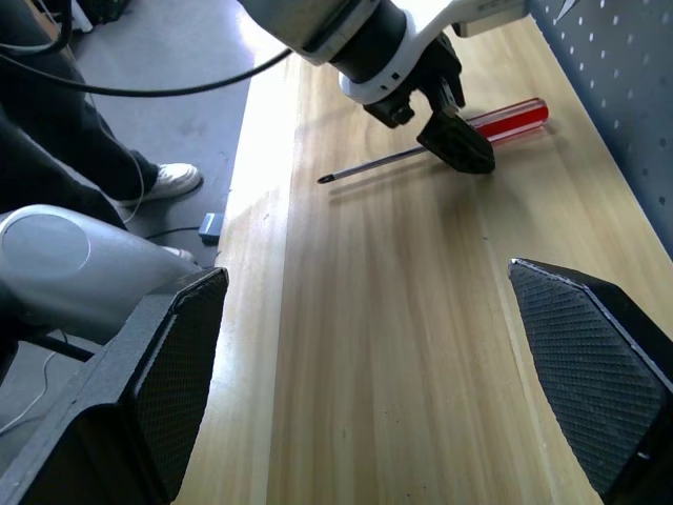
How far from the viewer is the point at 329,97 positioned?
387 millimetres

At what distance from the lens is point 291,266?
0.28 m

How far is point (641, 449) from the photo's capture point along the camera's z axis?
6.1 centimetres

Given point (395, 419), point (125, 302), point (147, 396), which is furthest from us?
point (125, 302)

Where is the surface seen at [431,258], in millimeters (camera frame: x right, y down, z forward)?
(65, 6, 267)

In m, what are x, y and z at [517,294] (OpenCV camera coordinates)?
(0.046, 0.011, 0.101)

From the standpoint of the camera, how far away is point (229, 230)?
1.029 feet

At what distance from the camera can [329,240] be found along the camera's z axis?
29.0 cm

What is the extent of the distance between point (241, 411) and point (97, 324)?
16.5cm

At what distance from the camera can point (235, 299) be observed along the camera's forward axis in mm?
276

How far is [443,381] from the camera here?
0.730 feet

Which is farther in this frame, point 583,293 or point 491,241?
point 491,241

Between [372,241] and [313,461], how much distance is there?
0.14 metres

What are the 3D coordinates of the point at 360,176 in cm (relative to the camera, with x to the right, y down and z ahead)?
(2.2, -5.7, 32.0)

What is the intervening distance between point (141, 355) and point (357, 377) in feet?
0.60

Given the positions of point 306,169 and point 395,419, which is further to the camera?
point 306,169

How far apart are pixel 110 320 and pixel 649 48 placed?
42.7cm

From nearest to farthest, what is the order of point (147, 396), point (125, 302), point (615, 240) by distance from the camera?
point (147, 396) < point (615, 240) < point (125, 302)

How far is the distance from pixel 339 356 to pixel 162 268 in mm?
203

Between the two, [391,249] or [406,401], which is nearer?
[406,401]

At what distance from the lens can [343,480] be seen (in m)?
0.20

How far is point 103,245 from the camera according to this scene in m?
0.33

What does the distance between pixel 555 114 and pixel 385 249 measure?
183 mm
